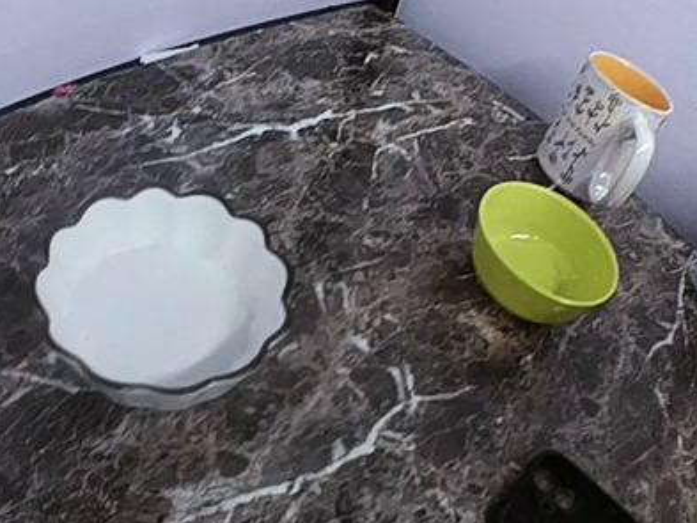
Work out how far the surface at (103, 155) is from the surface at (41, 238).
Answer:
Roughly 0.092 m
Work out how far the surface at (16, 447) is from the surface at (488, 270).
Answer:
Roughly 0.309 m
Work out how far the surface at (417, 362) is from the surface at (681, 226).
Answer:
Roughly 0.451 m
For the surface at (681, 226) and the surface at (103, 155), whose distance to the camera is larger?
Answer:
The surface at (681, 226)
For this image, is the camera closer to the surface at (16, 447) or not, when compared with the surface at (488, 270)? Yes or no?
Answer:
Yes
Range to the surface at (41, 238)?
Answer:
Roughly 0.357 m
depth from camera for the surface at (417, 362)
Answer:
Roughly 0.376 m
